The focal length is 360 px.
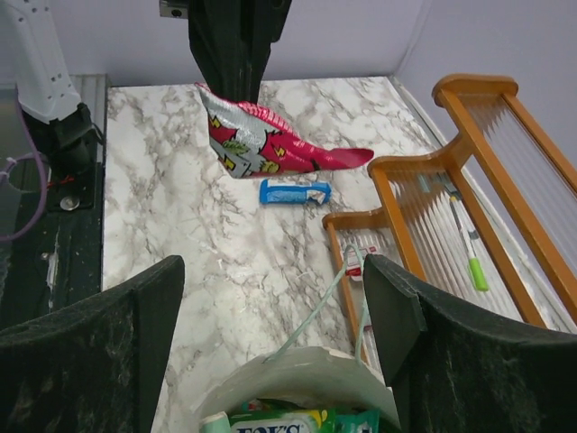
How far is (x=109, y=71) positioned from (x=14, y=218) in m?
0.414

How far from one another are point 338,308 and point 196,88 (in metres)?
0.599

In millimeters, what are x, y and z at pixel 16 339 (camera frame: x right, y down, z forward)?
(-50, 22, 64)

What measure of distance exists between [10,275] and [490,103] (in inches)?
27.33

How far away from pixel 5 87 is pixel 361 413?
2.972 ft

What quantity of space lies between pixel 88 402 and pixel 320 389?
0.341 meters

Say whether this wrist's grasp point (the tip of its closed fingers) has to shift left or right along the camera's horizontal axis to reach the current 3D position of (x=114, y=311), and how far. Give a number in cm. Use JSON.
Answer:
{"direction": "left", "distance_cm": 3.7}

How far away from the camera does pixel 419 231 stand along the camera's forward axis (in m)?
0.476

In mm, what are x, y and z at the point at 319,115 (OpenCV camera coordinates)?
(68, -238, 828)

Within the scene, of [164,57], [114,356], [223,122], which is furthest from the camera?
[164,57]

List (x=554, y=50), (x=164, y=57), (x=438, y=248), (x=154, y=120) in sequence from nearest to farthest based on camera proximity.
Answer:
(x=438, y=248) < (x=554, y=50) < (x=154, y=120) < (x=164, y=57)

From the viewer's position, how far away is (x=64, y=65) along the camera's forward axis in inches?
18.69

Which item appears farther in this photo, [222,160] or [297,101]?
[297,101]

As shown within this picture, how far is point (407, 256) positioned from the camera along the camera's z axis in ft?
1.417

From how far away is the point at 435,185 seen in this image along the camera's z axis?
518 millimetres

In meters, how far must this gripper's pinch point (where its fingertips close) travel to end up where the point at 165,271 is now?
0.045

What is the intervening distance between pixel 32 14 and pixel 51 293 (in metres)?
0.360

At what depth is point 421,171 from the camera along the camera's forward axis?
52.9cm

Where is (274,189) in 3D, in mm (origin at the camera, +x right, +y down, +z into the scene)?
(-29, -52, 651)

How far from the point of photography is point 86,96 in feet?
2.498

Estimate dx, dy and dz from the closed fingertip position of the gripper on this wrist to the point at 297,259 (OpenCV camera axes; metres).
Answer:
(0.020, 0.050, 0.444)

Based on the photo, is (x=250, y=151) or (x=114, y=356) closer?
(x=114, y=356)

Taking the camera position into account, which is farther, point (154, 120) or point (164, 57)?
point (164, 57)

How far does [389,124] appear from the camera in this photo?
84.6 centimetres

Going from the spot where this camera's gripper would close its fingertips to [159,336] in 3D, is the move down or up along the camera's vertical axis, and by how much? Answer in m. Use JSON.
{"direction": "down", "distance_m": 0.021}

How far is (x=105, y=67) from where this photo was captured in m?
0.796

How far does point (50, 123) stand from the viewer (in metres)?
0.510
